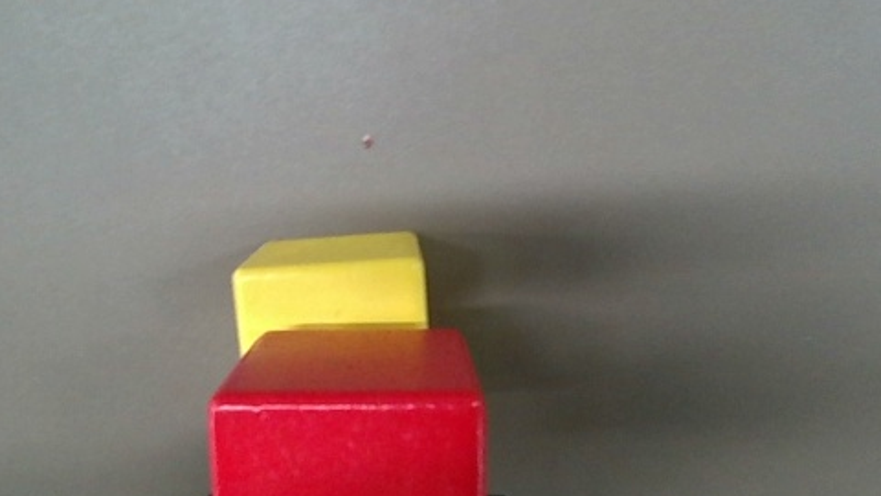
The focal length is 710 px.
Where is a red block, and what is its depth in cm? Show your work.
Location: (345, 430)
Opposite edges: (213, 485), (485, 485)
Size in the image = 485 - 213 = 272 px
True size ≈ 5.0 cm
Distance from the camera = focal length * true size / size in the image = 710 * 5.0 / 272 = 13.1 cm
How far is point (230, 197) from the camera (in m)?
0.223
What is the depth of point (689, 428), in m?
0.241
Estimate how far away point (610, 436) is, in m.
0.241
